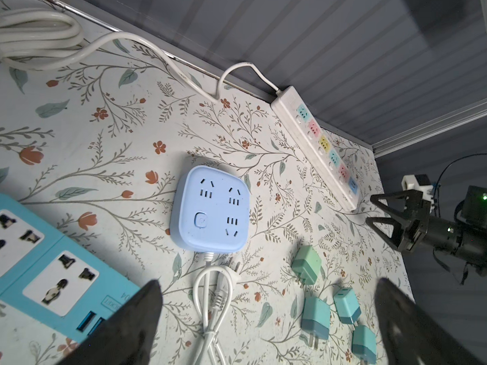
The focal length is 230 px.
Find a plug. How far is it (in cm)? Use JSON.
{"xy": [307, 263], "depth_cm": 37.3}
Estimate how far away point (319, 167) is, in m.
0.525
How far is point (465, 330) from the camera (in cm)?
62.9
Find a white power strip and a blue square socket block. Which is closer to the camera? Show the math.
White power strip: pixel (289, 106), depth ≈ 48.5 cm
Blue square socket block: pixel (210, 217), depth ≈ 28.1 cm
Depths: 28.1 < 48.5
Closer to the camera: blue square socket block
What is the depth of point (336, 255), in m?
0.478
